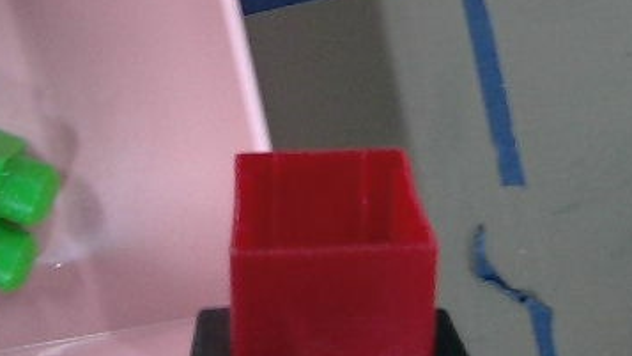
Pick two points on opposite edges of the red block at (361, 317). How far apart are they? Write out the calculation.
Real span ~ 3.2 cm
Opposite edges: (231, 317), (436, 317)
Span in the image = 436 - 231 = 205 px
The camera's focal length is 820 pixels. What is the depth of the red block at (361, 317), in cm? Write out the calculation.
Distance from the camera = focal length * real span / span in the image = 820 * 3.2 / 205 = 12.8 cm
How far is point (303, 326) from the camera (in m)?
0.127
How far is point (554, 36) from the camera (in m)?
0.342
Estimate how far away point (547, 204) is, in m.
0.353
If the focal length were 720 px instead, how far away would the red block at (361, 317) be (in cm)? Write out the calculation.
Distance from the camera = focal length * real span / span in the image = 720 * 3.2 / 205 = 11.2 cm
